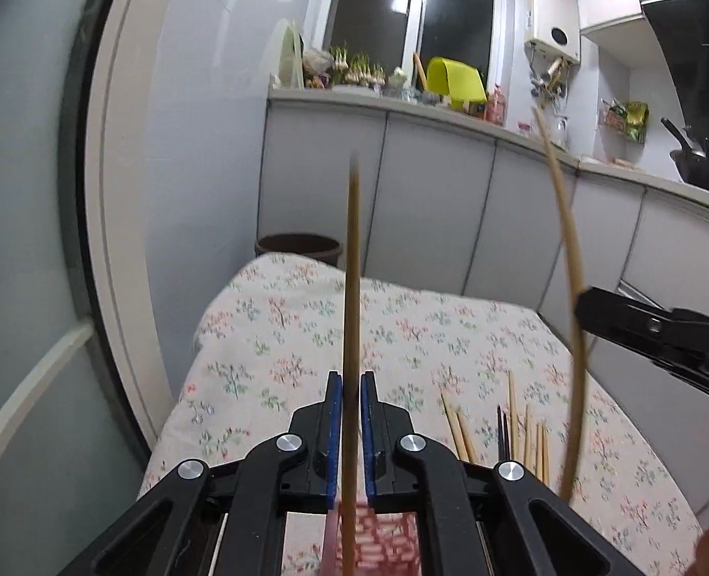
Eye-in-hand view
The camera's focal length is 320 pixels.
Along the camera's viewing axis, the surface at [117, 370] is 20.0 cm out.
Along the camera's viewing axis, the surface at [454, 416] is 33.0 cm out.
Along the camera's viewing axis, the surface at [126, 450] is 21.5 cm out.
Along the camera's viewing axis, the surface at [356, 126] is 95.2 cm out.
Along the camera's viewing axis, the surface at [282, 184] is 102.6 cm out.
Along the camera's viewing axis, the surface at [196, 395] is 26.8 cm out.
